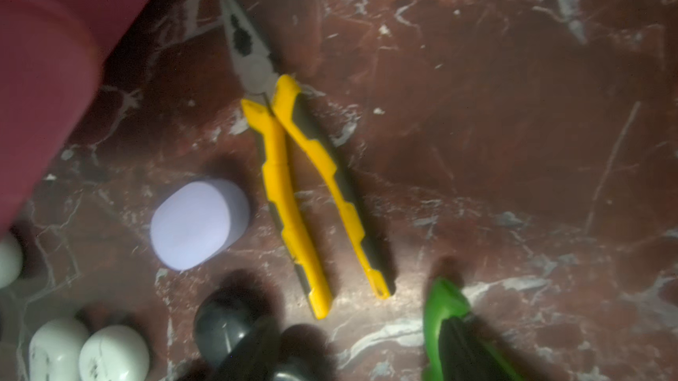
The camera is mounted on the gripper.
| alignment offset from the tool axis to the pliers | left by 4.5 centimeters and up by 5.5 centimeters |
